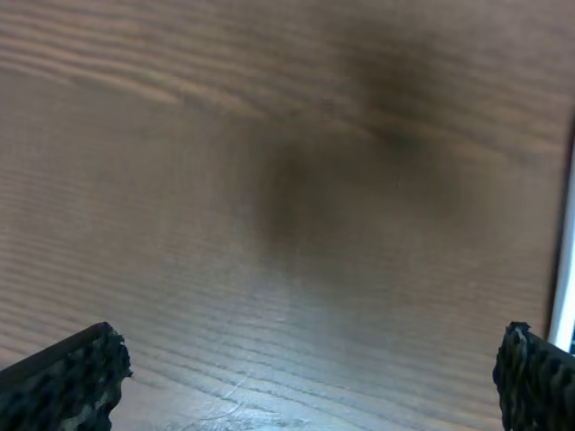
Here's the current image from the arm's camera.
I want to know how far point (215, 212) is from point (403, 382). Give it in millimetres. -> ~157mm
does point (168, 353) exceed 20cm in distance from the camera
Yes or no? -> Yes
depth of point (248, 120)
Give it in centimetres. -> About 26.2cm.
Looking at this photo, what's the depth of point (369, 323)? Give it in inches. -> 9.3in.
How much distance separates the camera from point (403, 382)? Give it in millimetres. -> Maybe 229mm.
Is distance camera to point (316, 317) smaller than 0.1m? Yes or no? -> No
